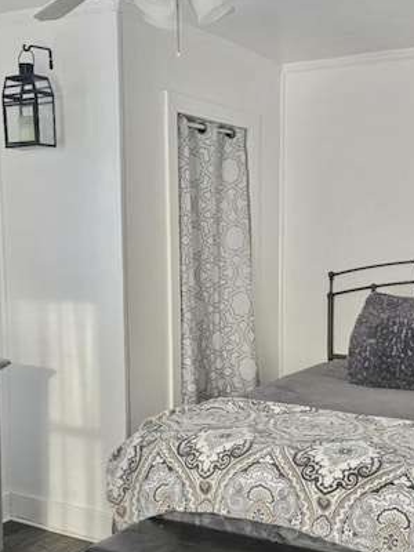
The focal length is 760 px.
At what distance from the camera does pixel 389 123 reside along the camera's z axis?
436 centimetres

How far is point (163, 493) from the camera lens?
2.60 metres

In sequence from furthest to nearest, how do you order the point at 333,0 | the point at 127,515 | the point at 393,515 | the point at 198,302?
1. the point at 198,302
2. the point at 333,0
3. the point at 127,515
4. the point at 393,515

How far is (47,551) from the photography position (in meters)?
3.50

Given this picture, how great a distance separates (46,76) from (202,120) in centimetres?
83

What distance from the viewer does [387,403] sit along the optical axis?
318 centimetres

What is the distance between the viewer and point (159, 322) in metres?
3.74

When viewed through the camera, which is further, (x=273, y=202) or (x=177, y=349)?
(x=273, y=202)

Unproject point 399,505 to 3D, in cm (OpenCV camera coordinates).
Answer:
(57, 68, 218)

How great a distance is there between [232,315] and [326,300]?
0.69 m

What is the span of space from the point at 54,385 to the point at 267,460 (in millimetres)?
1568

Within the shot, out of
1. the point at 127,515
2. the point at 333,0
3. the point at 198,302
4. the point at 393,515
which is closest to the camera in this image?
the point at 393,515

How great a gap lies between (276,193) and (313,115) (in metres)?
0.51

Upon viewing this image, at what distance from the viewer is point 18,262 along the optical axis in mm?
3810

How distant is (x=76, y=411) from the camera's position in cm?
363

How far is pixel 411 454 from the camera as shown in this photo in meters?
2.34

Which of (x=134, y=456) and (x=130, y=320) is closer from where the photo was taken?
(x=134, y=456)

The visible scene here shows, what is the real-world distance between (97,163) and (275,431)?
1530 mm

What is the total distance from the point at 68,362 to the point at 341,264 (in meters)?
1.79

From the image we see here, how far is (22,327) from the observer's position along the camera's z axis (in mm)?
3819

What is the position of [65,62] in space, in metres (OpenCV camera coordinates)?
(-0.63, -0.95, 3.58)

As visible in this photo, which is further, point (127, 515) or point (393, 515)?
point (127, 515)

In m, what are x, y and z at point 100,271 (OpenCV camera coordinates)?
(-0.48, -0.02, 3.53)
